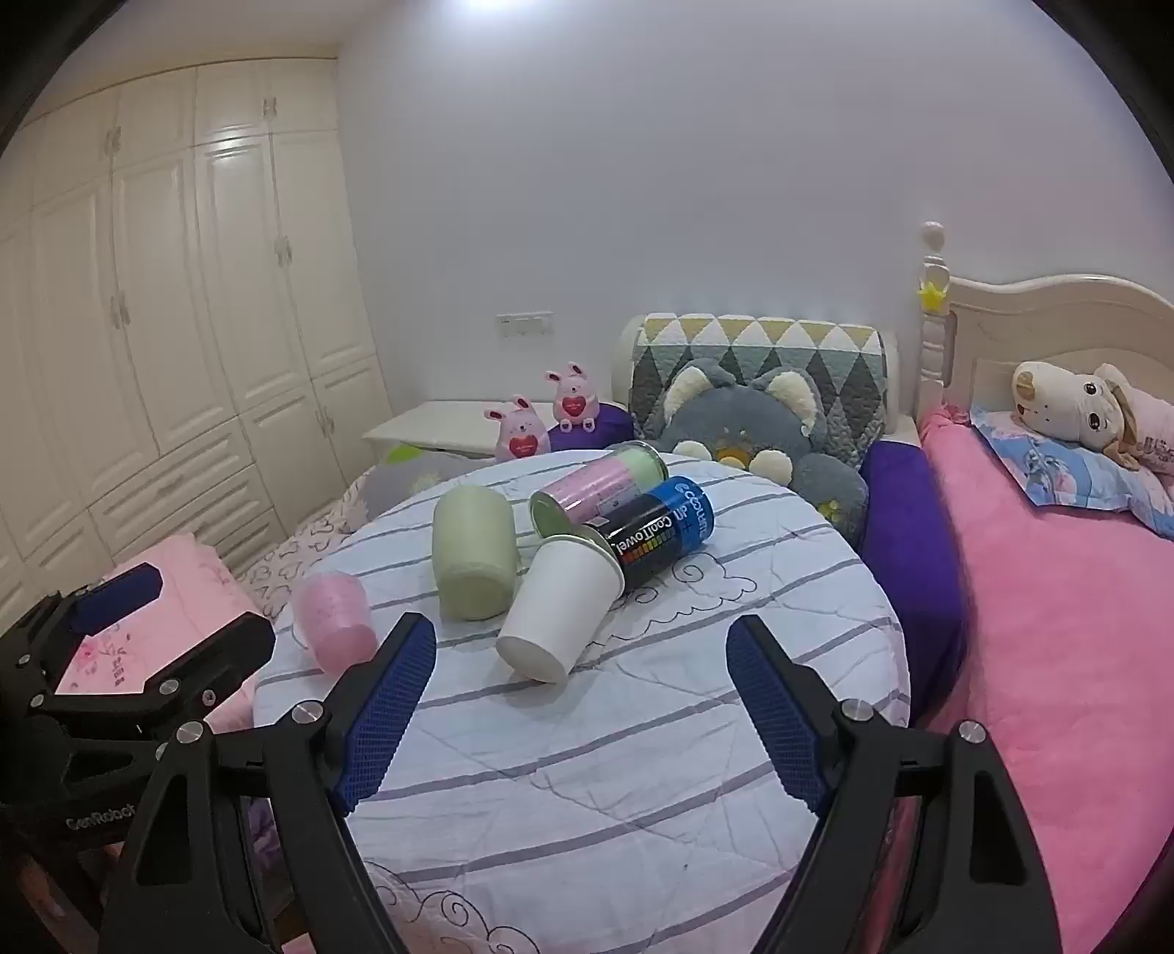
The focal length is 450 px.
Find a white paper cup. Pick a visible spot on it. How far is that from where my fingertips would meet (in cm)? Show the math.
Where the fingertips would meet: pixel (583, 628), depth ≈ 12.9 cm
White paper cup: pixel (572, 584), depth ≈ 29.8 cm
Ahead = object depth − fingertip depth = 29.8 − 12.9 = 16.9 cm
Right of the fingertips ≈ -0.5 cm
Down from the fingertips ≈ 1.7 cm
Straight-line distance = √(ahead² + right² + down²) = √(16.9² + (-0.5)² + 1.7²) = 17.0 cm
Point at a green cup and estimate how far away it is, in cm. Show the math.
Position in the image: (475, 544)
Opposite edges: (432, 552), (517, 552)
Size in the image = 517 − 432 = 85 px
True size ≈ 7.0 cm
Depth = focal length × true size / size in the image = 450 × 7.0 / 85 = 37.1 cm
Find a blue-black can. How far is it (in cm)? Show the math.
Position in the image: (658, 528)
Opposite edges: (633, 500), (674, 561)
Size in the image = √((674 − 633)² + (561 − 500)²) = 73 px
True size ≈ 6.0 cm
Depth = focal length × true size / size in the image = 450 × 6.0 / 73 = 37.0 cm
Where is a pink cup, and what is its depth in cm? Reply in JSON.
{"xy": [332, 614], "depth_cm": 29.5}
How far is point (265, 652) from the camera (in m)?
0.117
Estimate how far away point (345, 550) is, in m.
0.470
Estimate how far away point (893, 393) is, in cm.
84.5
